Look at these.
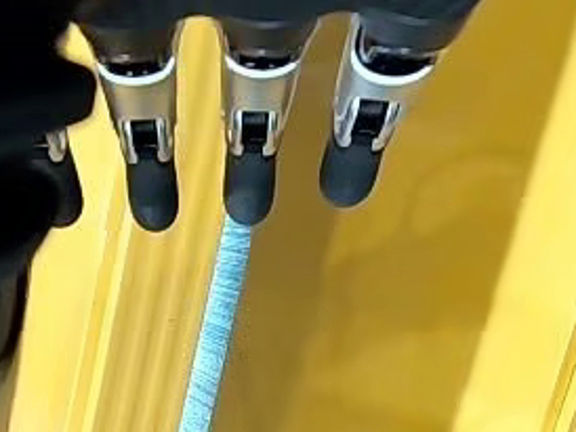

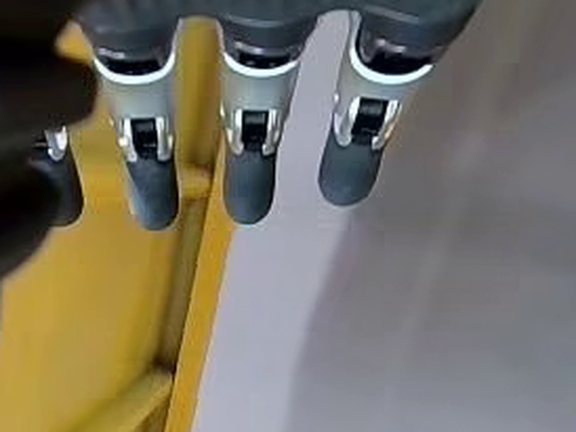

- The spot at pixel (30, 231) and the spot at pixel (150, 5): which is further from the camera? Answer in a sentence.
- That's the spot at pixel (150, 5).
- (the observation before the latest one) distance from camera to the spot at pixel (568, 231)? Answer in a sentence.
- I'd estimate 51.8 cm.
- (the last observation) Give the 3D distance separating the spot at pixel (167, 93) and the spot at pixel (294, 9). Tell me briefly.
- Close to 7.4 cm.
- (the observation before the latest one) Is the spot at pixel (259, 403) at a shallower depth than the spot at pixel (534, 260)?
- No.
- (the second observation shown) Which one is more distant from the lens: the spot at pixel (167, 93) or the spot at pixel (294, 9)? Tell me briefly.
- Looks like the spot at pixel (167, 93).
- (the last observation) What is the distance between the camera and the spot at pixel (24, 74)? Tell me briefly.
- Close to 5.9 cm.
